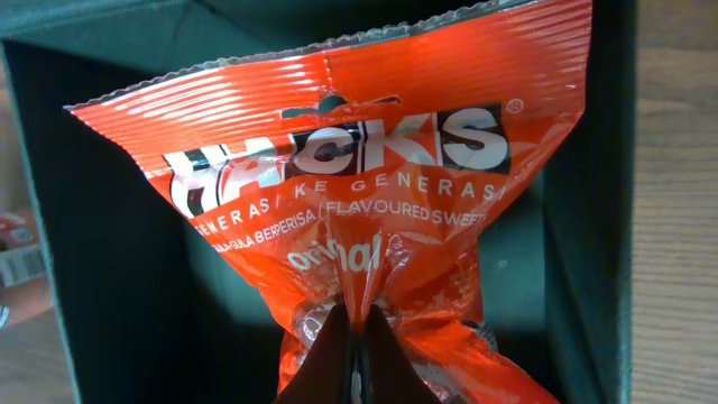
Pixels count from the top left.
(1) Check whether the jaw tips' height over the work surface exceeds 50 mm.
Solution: yes
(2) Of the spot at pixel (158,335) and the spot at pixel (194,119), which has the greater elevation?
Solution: the spot at pixel (194,119)
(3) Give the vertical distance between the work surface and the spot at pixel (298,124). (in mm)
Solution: approximately 98 mm
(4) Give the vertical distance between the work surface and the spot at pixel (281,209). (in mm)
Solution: approximately 104 mm
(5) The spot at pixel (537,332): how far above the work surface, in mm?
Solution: approximately 0 mm
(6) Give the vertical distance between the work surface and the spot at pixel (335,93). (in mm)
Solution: approximately 99 mm
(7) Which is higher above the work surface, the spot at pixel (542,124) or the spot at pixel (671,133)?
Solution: the spot at pixel (542,124)
